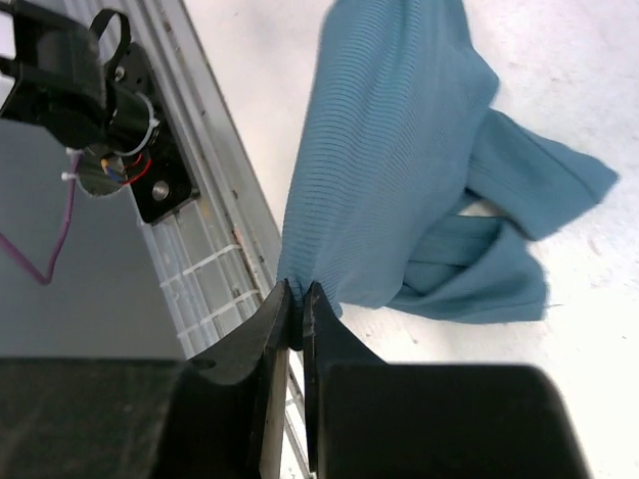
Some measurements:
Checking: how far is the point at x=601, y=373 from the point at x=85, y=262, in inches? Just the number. 19.2
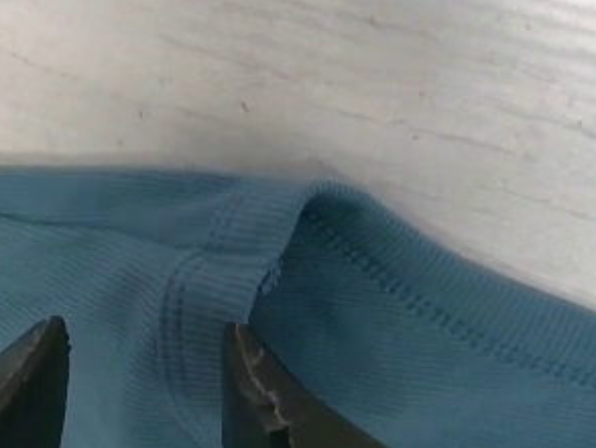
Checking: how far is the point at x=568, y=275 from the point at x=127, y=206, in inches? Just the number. 4.0
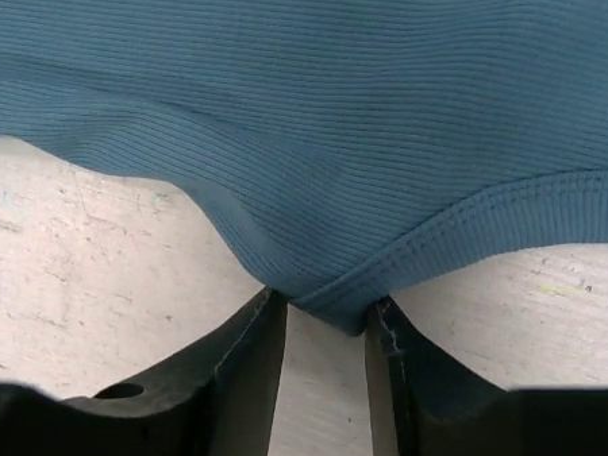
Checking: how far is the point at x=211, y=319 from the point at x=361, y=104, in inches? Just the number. 3.2
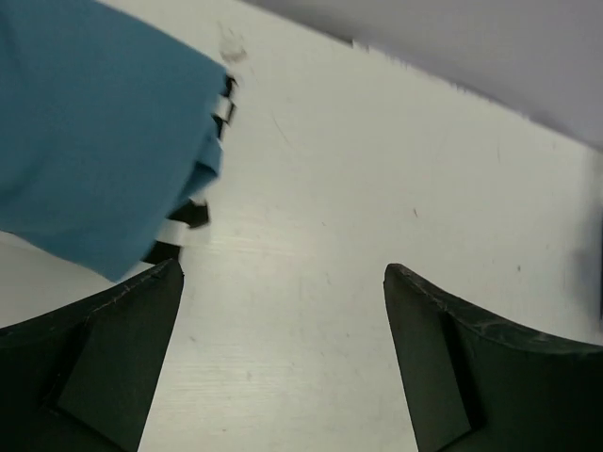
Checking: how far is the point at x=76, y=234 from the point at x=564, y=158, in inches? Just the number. 27.4
